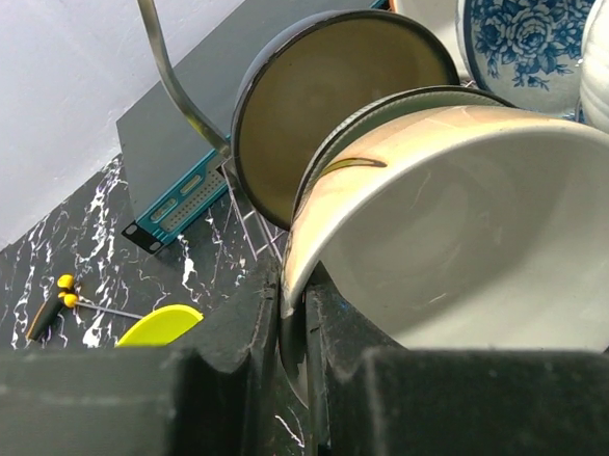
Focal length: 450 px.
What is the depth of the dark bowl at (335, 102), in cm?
21.1
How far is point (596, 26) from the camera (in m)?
0.15
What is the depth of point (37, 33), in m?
0.61
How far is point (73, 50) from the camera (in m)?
0.63
